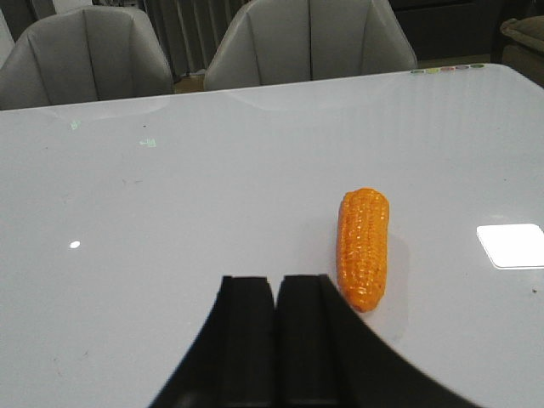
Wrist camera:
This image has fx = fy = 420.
### will need to grip the corn, how wide is it
Report lengths in cm.
3.9 cm

### How far from the camera would you say the corn is (cm)?
Its depth is about 36.4 cm.

